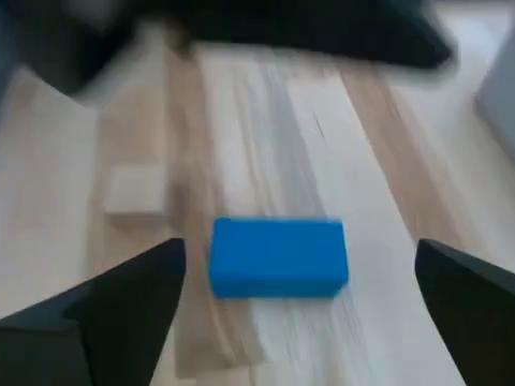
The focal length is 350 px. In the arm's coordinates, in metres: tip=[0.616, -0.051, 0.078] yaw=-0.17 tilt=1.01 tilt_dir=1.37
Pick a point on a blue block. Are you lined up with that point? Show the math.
Blue block: at (278, 257)
Spot straight below the gripper: (285, 324)
Offset right in the image ≈ -0.005 m
Offset up in the image ≈ 0.018 m
Image right, in the arm's axes = (cos(yaw), sin(yaw)) = (cos(-0.17), sin(-0.17)) = (0.986, -0.169)
Image up, in the arm's axes = (-sin(yaw), cos(yaw)) = (0.169, 0.986)
Move = offset right · image right + offset up · image up = -0.005 · (0.986, -0.169) + 0.018 · (0.169, 0.986) = (-0.002, 0.019) m
Target = tip + move = (0.616, -0.051) + (-0.002, 0.019) = (0.614, -0.032) m
Distance to move = √((-0.002)² + 0.019²) = 0.019 m
Lined up (within 0.02 m)? 0.019 < 0.02, so yes
